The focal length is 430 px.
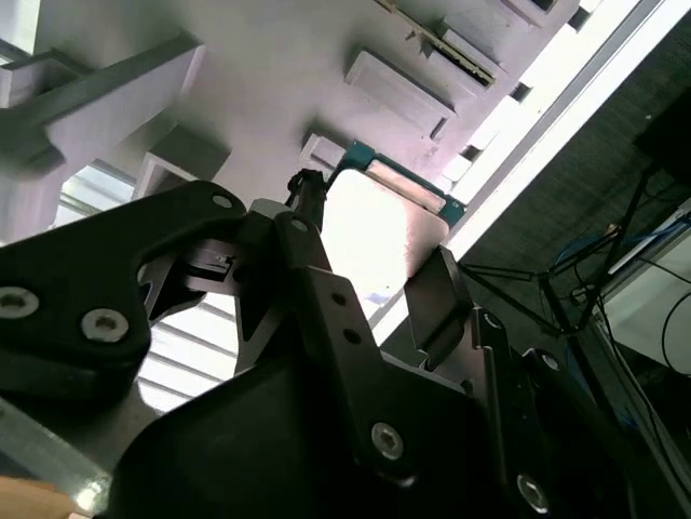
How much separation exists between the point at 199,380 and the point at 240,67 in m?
0.274

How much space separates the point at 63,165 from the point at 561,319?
109.3 centimetres

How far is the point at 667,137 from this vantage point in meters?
1.029

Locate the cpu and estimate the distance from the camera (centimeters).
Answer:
(371, 216), 14.3 centimeters

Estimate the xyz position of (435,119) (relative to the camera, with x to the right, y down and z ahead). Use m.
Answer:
(0.046, -0.069, 0.216)

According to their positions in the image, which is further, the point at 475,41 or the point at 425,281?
the point at 475,41

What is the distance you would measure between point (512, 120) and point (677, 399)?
1805 millimetres

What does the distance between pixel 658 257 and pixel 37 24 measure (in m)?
1.316

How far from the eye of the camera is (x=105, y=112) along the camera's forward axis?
0.477 ft

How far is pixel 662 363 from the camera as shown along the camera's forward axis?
1.331m

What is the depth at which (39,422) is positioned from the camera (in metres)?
0.057

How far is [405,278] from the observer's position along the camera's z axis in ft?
0.523

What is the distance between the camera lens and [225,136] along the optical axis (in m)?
0.239

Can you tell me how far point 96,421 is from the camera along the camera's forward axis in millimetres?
62

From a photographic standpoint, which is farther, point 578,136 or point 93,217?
point 578,136

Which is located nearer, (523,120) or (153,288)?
(153,288)

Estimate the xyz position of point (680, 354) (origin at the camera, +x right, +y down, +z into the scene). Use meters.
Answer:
(1.042, 0.303, 1.308)

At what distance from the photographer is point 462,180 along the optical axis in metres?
0.254
